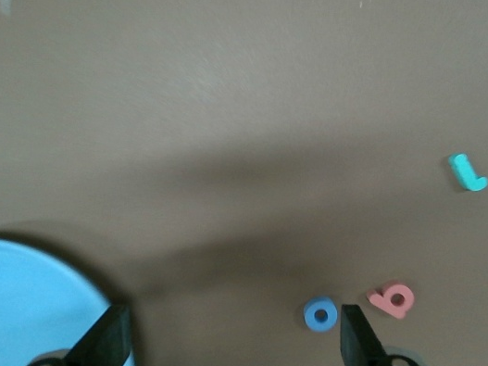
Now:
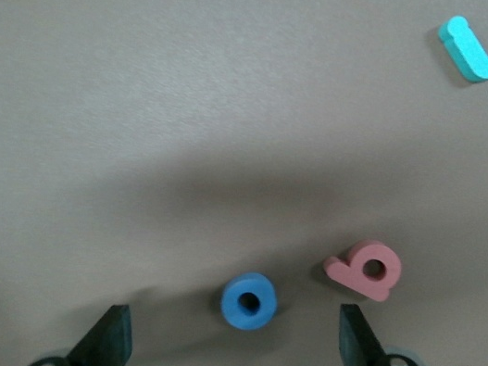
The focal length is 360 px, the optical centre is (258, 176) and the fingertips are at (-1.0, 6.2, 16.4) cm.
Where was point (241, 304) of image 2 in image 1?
[316, 316]
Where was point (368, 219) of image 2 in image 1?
[395, 268]
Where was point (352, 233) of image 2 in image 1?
[385, 276]
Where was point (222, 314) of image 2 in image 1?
[304, 321]
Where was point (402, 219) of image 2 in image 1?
[416, 269]
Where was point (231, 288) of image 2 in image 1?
[311, 306]
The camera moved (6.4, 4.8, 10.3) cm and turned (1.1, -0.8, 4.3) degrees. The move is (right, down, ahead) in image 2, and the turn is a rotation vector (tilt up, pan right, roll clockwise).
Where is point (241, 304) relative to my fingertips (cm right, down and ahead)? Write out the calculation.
Match in image 1: (316, 316)
Lens distortion: small
Corrected for the turn = (316, 316) rotated by (-1.1, 0.8, -4.3) degrees = (332, 319)
Parallax in x = 332 - 241 = 91 px
Pixels from centre = 332 - 258 = 74 px
Depth = (focal length * move right - pixels from centre * move ahead) / parallax = (360 * 6.4 - 74 * 10.3) / 91 = (2304 - 762.2) / 91 = 1541.8 / 91 = 16.9 cm
Right of the camera = (x - centre x) * depth / focal length = (241 - 258) * 16.9 / 360 = -0.8 cm
Down from the camera = (y - centre y) * depth / focal length = (304 - 176) * 16.9 / 360 = 6.0 cm
From the fingertips = (right, down, depth) - fingertips = (-0.8, 6.0, 16.9) - (-1.0, 6.2, 16.4) = (0.2, -0.2, 0.5) cm
Is that point where the fingertips would close? yes
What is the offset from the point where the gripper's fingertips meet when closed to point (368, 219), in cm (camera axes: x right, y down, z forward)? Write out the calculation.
Match in image 1: (395, 268)
Lens distortion: small
Corrected for the turn = (395, 268) rotated by (-1.1, 0.8, -4.3) degrees = (408, 265)
Parallax in y = 265 - 219 = 46 px
Pixels from centre = 265 - 176 = 89 px
Depth = (focal length * move down - pixels from centre * move ahead) / parallax = (360 * 4.8 - 89 * 10.3) / 46 = (1728 - 916.7) / 46 = 811.3 / 46 = 17.6 cm
Right of the camera = (x - centre x) * depth / focal length = (368 - 258) * 17.6 / 360 = 5.4 cm
Down from the camera = (y - centre y) * depth / focal length = (219 - 176) * 17.6 / 360 = 2.1 cm
From the fingertips = (right, down, depth) - fingertips = (5.4, 2.1, 17.6) - (-1.0, 6.2, 16.4) = (6.4, -4.1, 1.2) cm
Is that point where the fingertips would close? no
